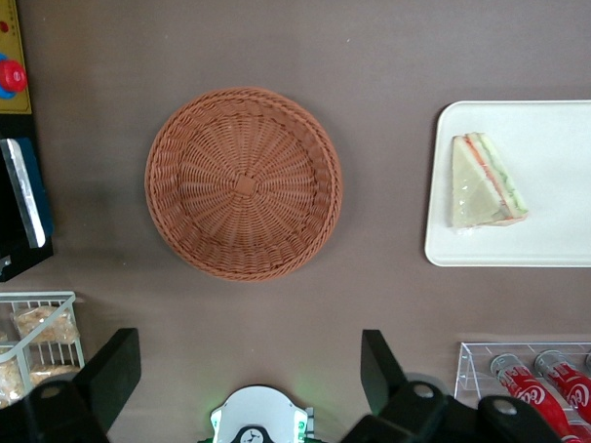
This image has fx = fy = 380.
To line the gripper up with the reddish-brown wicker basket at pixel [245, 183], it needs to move 4.3 cm left.
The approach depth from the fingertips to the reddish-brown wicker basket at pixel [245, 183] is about 44.6 cm.
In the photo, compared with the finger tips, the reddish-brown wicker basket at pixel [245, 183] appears higher.
